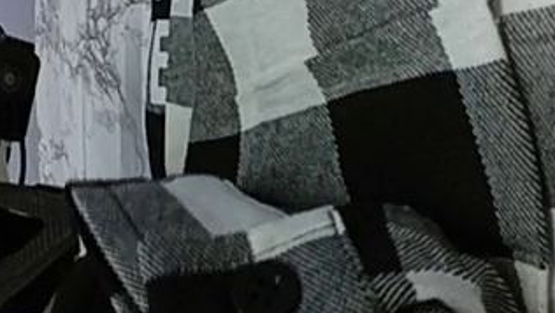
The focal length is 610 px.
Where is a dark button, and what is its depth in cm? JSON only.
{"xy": [267, 287], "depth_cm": 10.2}
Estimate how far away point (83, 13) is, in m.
0.455
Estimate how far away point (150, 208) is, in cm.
12.5
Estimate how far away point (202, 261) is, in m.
0.108
